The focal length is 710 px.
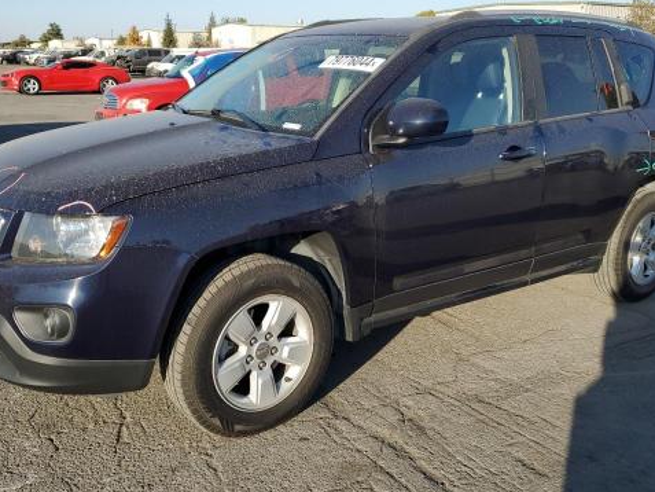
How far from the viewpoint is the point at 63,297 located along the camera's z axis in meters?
2.70

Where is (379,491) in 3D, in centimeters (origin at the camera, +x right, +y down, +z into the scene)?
(20, 96, 282)

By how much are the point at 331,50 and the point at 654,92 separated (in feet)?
7.76

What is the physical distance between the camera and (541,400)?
3.57 metres

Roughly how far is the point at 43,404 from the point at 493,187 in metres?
2.51

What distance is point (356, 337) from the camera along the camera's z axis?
351cm

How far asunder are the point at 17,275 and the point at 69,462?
821mm

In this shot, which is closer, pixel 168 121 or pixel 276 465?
pixel 276 465

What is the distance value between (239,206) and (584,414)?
1.93 metres

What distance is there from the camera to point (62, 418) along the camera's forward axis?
332cm

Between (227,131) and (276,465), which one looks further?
(227,131)

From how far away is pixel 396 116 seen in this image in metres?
3.29

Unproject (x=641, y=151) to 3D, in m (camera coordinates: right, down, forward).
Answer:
(2.01, -0.60, 4.57)

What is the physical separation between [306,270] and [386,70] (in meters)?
1.07

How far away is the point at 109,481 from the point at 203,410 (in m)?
0.46

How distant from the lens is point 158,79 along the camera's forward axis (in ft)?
38.8

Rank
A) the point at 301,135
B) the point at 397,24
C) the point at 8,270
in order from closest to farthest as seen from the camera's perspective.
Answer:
the point at 8,270 → the point at 301,135 → the point at 397,24

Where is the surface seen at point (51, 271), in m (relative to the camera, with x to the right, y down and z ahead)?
(-1.06, 0.10, 2.73)

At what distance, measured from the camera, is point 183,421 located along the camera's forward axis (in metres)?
3.31

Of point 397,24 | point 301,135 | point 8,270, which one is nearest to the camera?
point 8,270

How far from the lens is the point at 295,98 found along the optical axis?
371cm

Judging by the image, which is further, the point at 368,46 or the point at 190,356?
the point at 368,46

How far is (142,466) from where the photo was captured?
9.68 feet
